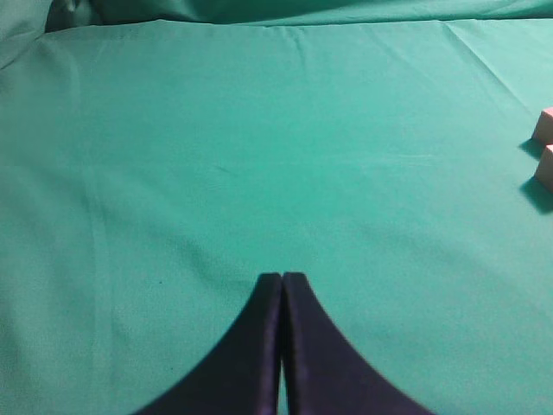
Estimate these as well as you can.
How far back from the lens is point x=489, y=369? About 23.5 cm
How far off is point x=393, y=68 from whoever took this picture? About 51.2 cm
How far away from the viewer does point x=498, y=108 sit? About 44.1 cm
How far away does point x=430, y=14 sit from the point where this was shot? About 62.2 cm
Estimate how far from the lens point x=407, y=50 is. About 54.8 cm
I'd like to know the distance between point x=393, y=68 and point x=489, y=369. About 37.1 cm
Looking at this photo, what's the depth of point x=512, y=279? About 27.8 cm
